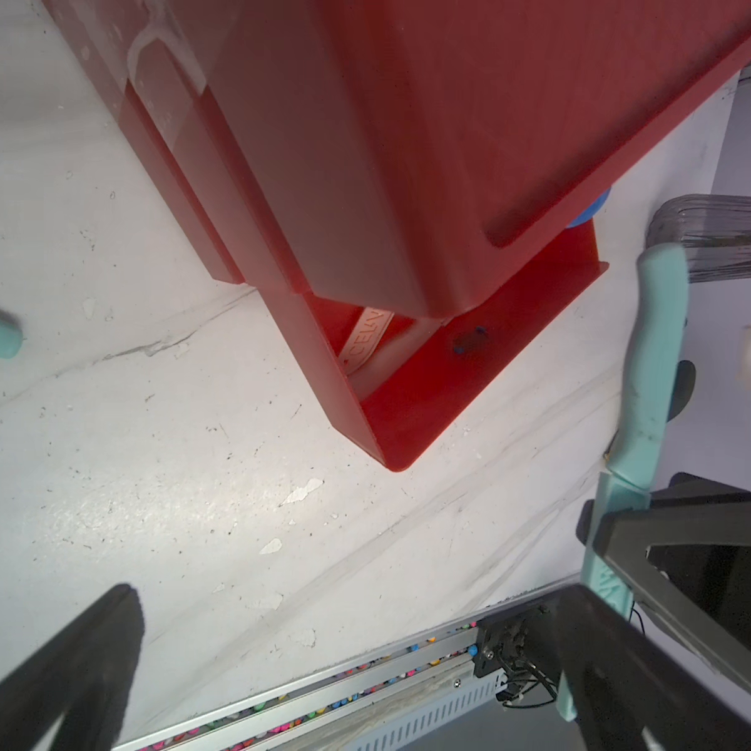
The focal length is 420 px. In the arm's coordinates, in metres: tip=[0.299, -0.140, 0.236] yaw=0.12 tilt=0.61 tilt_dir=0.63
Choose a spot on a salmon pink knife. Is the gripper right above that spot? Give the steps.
Salmon pink knife: pixel (365, 335)
Spot straight below the gripper: (182, 398)
Offset right in the image ≈ 0.091 m
Offset up in the image ≈ 0.040 m
Image right, in the arm's axes = (cos(yaw), sin(yaw)) = (cos(0.12), sin(0.12)) = (0.993, 0.120)
Image up, in the arm's axes = (-sin(yaw), cos(yaw)) = (-0.120, 0.993)
Move = offset right × image right + offset up × image up = 0.091 × (0.993, 0.120) + 0.040 × (-0.120, 0.993) = (0.086, 0.051) m
New position = tip + move = (0.299, -0.140) + (0.086, 0.051) = (0.385, -0.089) m
Distance to move = √(0.086² + 0.051²) = 0.100 m
Lined up (within 0.02 m)? 0.100 ≥ 0.02, so no
